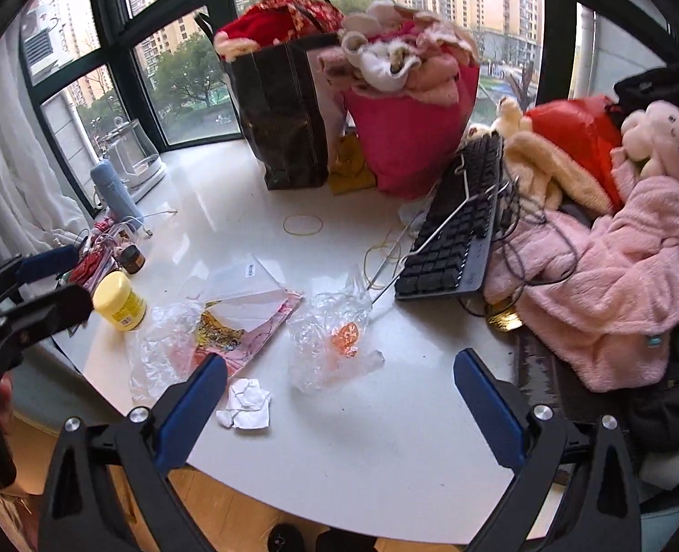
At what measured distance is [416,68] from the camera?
30.6 centimetres

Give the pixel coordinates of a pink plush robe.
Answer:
[606, 288]

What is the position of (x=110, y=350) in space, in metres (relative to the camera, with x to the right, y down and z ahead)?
(-0.398, 0.127, 0.345)

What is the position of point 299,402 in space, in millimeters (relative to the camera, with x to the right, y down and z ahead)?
(-45, 142, 287)

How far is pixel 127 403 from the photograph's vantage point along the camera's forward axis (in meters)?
0.285

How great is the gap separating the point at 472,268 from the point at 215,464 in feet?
1.210

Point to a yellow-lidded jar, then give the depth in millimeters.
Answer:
(120, 301), 329 millimeters

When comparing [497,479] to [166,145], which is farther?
[166,145]

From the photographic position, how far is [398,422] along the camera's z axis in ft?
0.858

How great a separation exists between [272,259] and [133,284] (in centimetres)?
30.1

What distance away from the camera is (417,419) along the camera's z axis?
261mm

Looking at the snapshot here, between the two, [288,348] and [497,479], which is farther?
[288,348]

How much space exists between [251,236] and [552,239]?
1.521ft

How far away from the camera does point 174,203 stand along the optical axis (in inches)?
23.55

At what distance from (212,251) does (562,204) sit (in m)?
0.617

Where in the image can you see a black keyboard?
(456, 242)

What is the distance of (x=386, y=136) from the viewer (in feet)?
1.329

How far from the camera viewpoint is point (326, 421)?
0.270 metres

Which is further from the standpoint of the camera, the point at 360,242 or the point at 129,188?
the point at 129,188

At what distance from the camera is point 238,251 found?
0.451m
